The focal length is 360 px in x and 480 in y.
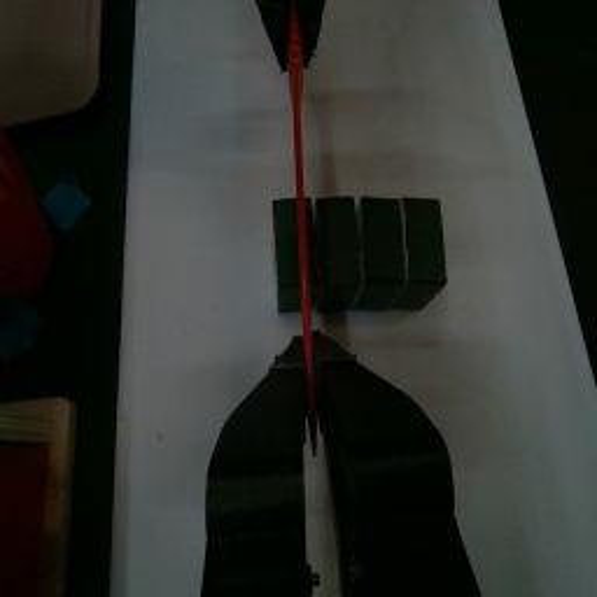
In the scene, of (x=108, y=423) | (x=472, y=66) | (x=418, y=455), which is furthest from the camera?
(x=472, y=66)

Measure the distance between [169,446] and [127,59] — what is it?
0.580ft

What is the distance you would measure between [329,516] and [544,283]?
6.16 inches

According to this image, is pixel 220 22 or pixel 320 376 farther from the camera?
pixel 220 22

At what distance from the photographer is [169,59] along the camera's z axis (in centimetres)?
22.8

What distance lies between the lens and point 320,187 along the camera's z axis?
0.21 m

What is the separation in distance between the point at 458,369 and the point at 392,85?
0.462 ft

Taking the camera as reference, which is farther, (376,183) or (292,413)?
(376,183)

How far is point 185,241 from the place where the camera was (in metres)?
0.21

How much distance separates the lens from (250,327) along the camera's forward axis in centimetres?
19.5

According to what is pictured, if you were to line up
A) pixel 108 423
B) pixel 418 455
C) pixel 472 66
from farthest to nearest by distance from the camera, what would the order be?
pixel 472 66 → pixel 108 423 → pixel 418 455

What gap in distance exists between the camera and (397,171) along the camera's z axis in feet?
0.72

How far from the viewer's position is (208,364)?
19.4 centimetres

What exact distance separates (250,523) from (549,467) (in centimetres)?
18.4

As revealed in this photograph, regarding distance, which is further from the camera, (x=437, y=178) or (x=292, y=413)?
(x=437, y=178)

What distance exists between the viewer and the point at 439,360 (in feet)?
0.65

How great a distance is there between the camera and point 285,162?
0.706 feet

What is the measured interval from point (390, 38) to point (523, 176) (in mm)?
108

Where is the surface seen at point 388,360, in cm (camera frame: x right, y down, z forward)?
(4.9, 2.3, 19.6)

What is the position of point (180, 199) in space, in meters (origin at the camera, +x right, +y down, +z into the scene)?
(-0.070, -0.046, 0.212)

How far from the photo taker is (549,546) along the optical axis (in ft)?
0.58

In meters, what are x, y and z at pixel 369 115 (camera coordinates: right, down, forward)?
(0.045, -0.090, 0.227)

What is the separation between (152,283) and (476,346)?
18.3 centimetres
